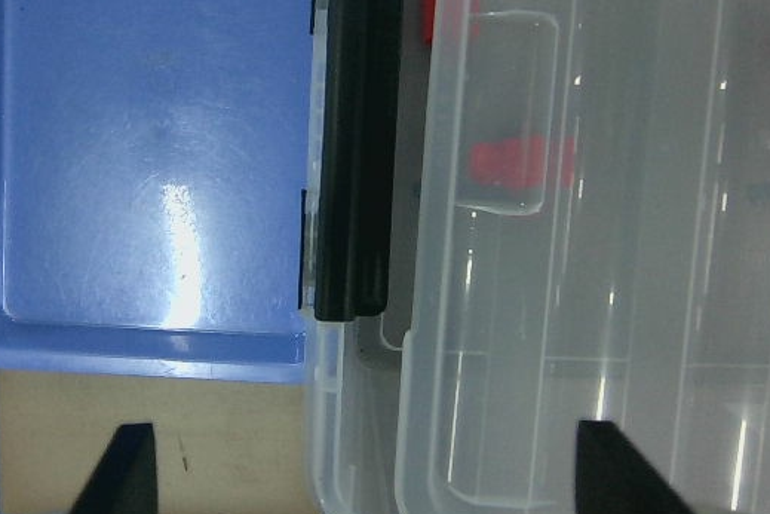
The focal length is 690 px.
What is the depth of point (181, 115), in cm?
46.2
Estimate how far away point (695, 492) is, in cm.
47.3
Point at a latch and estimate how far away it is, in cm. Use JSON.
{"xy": [355, 104], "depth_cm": 28.9}
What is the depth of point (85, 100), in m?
0.463
